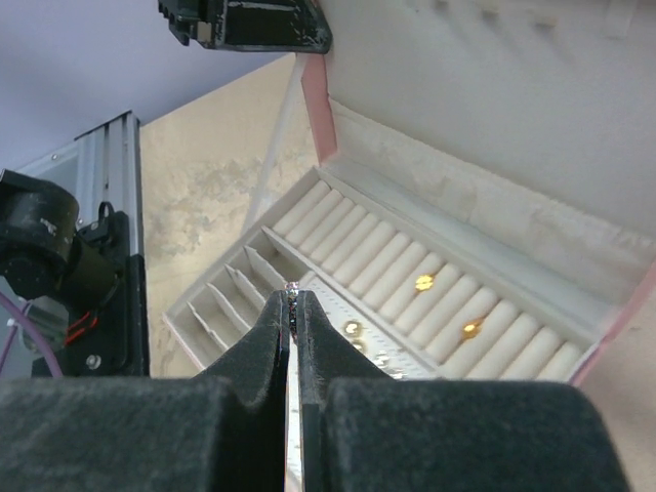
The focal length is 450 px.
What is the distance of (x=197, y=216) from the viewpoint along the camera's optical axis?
48.2 centimetres

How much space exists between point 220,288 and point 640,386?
11.22 inches

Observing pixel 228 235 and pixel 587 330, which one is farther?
pixel 228 235

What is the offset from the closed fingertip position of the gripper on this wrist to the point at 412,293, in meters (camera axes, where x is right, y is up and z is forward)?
(0.066, -0.013, 0.143)

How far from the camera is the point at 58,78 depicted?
559 mm

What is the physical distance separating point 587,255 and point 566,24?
0.374 ft

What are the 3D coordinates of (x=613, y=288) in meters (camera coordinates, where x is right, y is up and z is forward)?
(0.147, -0.022, 0.238)

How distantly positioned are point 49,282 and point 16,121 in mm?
357

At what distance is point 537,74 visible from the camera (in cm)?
21.1

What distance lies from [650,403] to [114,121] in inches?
26.46

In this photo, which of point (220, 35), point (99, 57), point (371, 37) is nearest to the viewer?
point (220, 35)

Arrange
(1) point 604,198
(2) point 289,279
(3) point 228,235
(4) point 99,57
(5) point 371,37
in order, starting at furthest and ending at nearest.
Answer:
1. (4) point 99,57
2. (3) point 228,235
3. (2) point 289,279
4. (5) point 371,37
5. (1) point 604,198

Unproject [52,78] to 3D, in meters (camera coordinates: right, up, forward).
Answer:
(-0.360, 0.219, 0.557)

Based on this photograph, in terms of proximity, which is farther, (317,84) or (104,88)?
(104,88)

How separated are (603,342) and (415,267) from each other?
0.11 m

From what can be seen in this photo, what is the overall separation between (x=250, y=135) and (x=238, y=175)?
60 mm

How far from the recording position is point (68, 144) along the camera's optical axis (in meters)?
0.63

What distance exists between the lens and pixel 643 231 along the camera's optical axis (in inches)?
8.36

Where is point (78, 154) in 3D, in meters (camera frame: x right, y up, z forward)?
(-0.357, 0.131, 0.613)

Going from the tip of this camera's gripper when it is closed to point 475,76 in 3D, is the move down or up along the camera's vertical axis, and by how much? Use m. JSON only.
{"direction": "up", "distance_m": 0.103}

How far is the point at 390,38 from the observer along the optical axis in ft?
0.82

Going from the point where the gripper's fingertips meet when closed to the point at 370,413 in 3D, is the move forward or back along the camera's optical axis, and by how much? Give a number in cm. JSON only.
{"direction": "back", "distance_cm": 11.7}

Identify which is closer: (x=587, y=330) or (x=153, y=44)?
(x=587, y=330)

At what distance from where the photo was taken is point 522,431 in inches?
1.27

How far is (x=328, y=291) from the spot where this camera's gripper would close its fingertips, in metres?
0.16

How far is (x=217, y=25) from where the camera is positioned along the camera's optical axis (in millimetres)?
237

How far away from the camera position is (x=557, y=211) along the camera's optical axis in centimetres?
24.0
